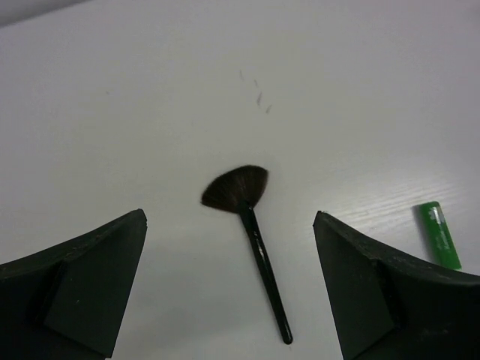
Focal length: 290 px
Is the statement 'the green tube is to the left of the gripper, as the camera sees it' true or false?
false

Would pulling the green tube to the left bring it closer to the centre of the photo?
yes

